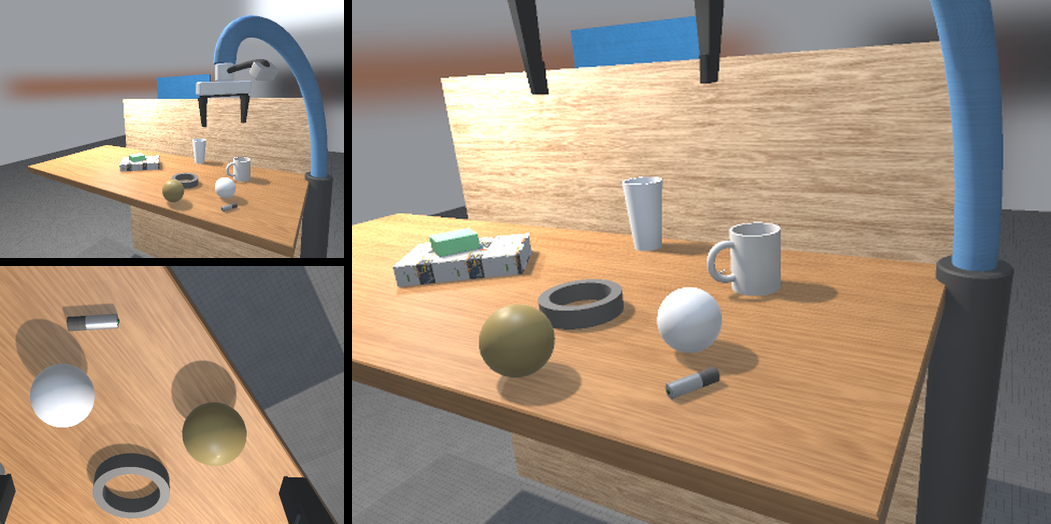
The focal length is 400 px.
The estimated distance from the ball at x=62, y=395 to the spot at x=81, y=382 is 1.0 inches.
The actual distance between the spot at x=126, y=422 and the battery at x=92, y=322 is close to 5.6 inches.
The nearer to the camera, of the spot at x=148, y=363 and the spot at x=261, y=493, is the spot at x=148, y=363.
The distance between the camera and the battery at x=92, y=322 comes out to 15.3 inches.
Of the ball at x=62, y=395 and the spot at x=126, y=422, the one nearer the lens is the ball at x=62, y=395.
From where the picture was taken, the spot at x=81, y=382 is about 15.6 inches away.
